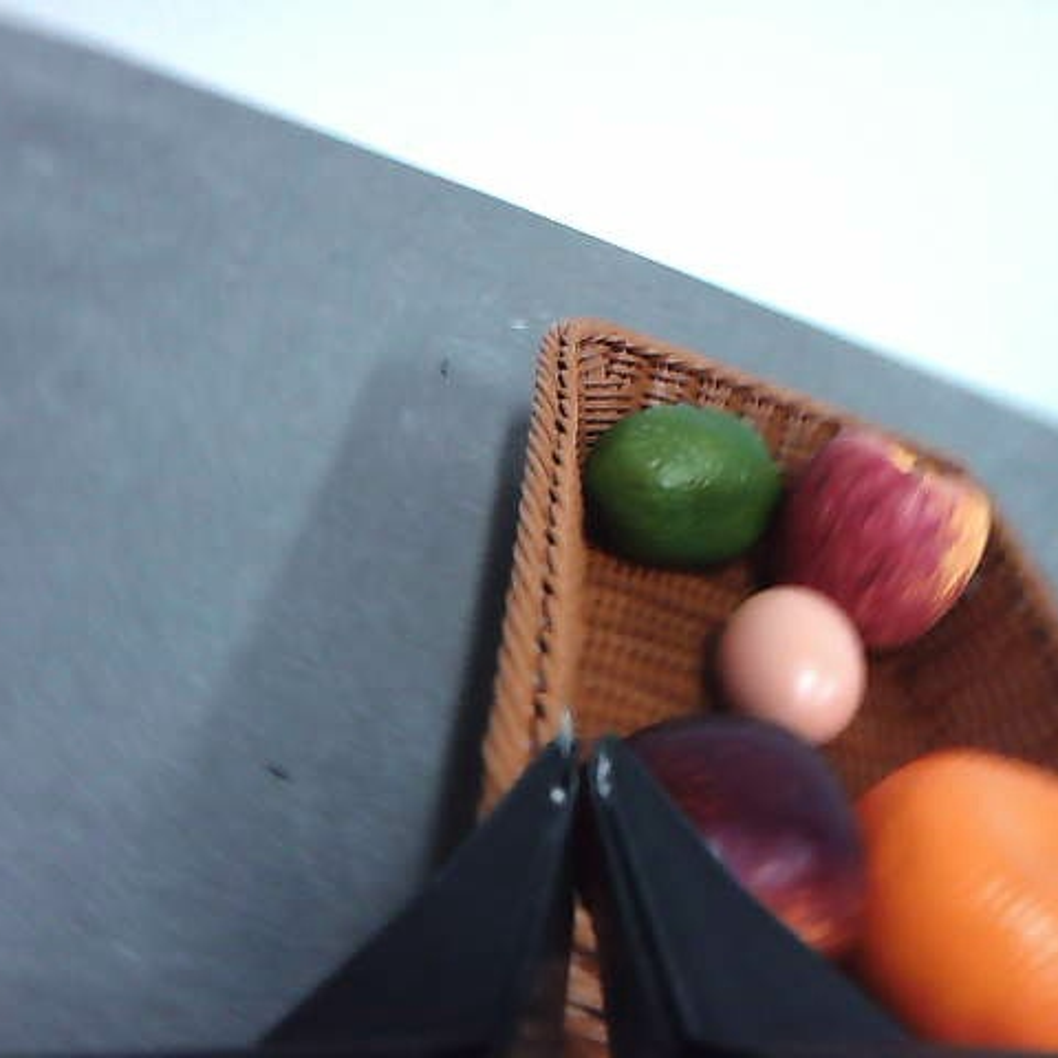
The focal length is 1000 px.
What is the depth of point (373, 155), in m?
0.674
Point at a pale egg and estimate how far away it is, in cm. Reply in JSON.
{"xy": [794, 666], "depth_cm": 29.5}
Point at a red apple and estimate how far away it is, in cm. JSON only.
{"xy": [887, 538], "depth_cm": 34.0}
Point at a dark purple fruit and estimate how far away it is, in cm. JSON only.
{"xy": [763, 821], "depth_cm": 20.0}
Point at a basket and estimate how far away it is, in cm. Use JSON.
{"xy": [622, 640], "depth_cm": 32.8}
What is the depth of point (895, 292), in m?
0.732
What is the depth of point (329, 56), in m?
0.652
